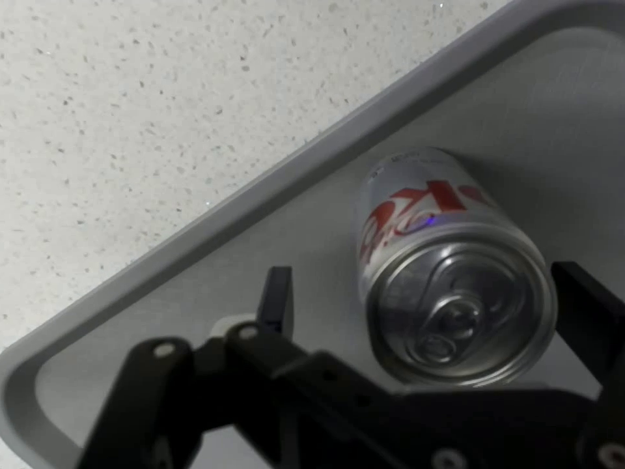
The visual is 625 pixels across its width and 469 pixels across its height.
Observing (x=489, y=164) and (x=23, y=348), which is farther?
(x=23, y=348)

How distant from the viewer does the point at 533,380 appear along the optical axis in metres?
0.267

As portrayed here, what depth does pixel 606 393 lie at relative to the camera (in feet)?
0.278

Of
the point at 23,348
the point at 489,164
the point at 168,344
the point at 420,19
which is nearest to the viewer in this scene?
the point at 168,344

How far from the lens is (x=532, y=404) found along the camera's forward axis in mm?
91

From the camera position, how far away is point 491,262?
0.126 metres

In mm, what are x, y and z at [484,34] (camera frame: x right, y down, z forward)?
(71, -83, 195)

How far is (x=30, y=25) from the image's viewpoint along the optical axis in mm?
217

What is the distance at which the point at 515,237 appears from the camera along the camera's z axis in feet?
0.413

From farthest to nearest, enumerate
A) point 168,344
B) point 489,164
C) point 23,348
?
point 23,348, point 489,164, point 168,344

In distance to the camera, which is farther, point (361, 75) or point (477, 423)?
point (361, 75)

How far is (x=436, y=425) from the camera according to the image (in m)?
0.078

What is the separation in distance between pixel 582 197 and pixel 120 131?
0.224 m

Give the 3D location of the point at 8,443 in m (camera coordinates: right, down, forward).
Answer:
(-0.183, 0.127, 0.296)

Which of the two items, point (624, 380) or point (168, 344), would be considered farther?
point (168, 344)

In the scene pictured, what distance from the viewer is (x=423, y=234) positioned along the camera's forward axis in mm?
125

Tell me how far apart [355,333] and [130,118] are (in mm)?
159

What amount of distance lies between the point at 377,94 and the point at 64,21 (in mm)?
142

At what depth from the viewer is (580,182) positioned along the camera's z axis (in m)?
0.223

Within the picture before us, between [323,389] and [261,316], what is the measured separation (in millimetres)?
43

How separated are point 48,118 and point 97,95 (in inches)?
1.09

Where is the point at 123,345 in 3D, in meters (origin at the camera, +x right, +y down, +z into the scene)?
(-0.108, 0.063, 0.277)

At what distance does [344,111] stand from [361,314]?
0.109 m
